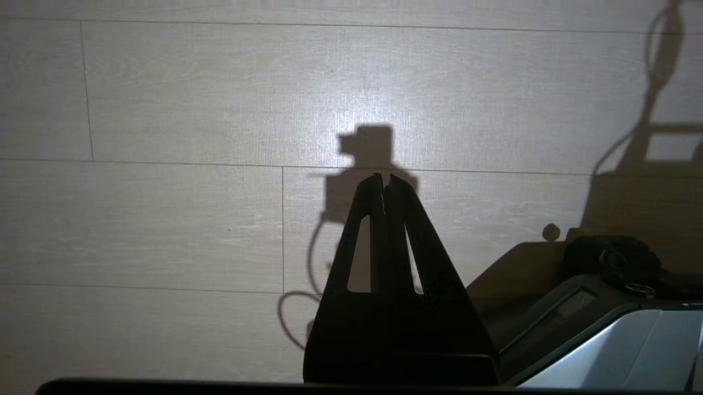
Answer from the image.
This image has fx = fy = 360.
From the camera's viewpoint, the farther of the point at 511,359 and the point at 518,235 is the point at 518,235.
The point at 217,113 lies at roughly 51.1 centimetres from the camera.
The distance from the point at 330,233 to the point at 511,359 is 28.8 centimetres.
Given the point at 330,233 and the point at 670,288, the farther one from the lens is the point at 330,233.
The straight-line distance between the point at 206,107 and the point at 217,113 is 1.8 centimetres.
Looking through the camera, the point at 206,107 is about 51.0 centimetres away.
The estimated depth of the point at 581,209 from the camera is 52.4 centimetres.
